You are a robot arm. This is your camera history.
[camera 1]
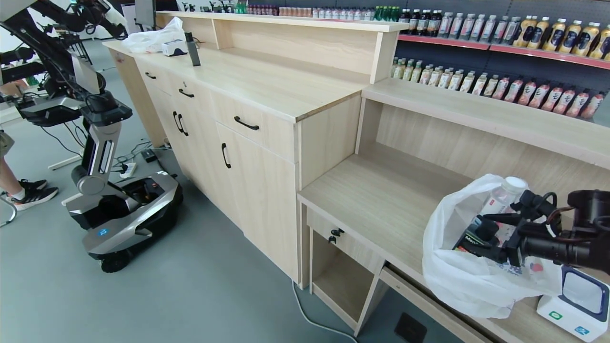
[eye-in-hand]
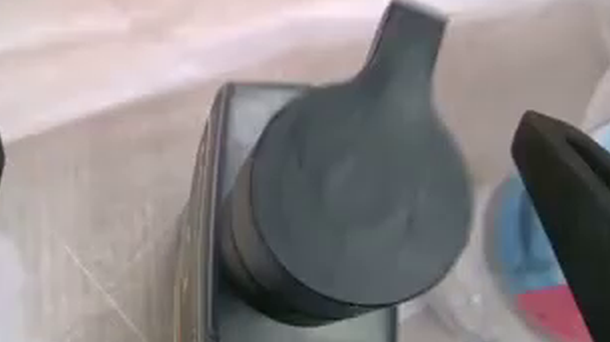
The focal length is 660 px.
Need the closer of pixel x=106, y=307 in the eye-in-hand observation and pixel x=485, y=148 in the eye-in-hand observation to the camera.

Pixel x=106, y=307 in the eye-in-hand observation

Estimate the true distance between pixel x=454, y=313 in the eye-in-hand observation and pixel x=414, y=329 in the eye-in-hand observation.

1.6 cm

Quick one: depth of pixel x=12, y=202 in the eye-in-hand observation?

20.7 cm

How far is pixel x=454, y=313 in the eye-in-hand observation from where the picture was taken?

23.2 cm

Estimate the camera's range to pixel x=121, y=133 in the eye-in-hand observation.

21.9 cm

